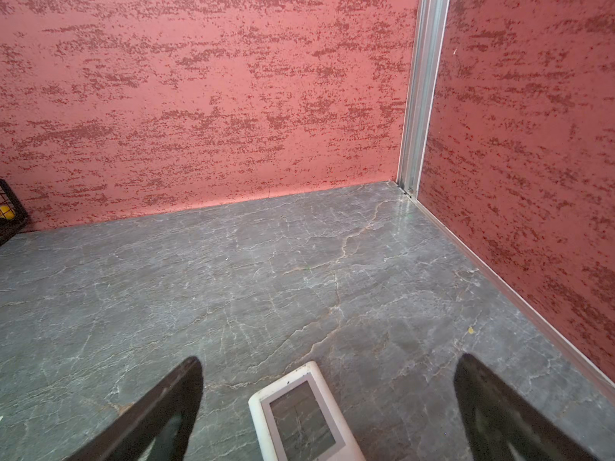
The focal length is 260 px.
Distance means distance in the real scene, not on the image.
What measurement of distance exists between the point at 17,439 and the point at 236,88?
15.87 inches

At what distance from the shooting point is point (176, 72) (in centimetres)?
37.2

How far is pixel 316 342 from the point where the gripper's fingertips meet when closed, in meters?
0.151

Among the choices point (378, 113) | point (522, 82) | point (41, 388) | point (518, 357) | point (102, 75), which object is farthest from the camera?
point (378, 113)

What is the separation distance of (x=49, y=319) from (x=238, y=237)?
0.671ft

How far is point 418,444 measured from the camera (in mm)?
173

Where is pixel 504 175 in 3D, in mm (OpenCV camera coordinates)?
(247, -65, 307)

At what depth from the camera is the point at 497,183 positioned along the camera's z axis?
318mm

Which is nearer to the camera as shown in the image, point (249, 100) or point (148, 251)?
point (148, 251)

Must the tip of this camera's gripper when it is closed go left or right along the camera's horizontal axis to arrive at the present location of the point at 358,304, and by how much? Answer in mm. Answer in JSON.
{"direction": "right", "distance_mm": 48}

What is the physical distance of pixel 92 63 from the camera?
352 mm

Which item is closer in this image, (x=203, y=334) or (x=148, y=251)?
(x=203, y=334)

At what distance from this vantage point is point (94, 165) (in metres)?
0.421

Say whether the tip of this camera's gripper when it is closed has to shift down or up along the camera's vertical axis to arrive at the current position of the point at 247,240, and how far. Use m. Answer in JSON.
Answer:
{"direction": "up", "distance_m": 0.035}

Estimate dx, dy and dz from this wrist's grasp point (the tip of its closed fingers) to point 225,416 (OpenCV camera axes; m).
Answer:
(-0.065, 0.081, 0.105)

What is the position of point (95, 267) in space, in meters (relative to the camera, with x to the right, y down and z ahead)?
(-0.265, 0.044, 0.347)

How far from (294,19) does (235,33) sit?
0.277ft

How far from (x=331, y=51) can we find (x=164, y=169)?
1.048 feet

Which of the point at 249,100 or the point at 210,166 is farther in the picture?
the point at 210,166

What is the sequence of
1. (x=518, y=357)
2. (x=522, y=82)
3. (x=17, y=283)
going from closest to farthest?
(x=518, y=357), (x=522, y=82), (x=17, y=283)

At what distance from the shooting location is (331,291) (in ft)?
0.934

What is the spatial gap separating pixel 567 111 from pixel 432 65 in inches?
8.79

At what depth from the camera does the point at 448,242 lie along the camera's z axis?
327 millimetres

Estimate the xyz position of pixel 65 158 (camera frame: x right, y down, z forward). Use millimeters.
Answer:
(-359, -101, 409)

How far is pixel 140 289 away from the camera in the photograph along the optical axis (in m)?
0.311

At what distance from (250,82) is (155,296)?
0.998 feet

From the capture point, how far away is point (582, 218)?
231 mm
